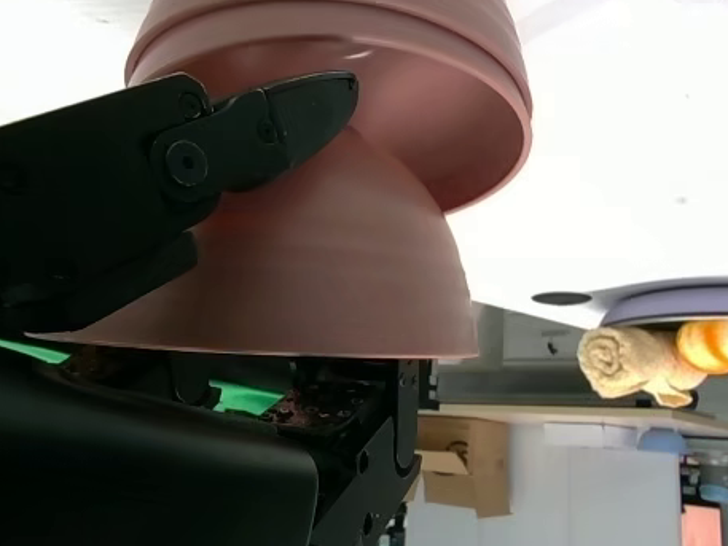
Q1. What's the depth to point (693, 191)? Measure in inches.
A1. 14.7

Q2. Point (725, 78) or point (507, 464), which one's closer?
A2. point (725, 78)

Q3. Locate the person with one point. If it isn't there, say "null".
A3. null

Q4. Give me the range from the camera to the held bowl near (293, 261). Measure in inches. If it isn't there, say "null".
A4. 5.2

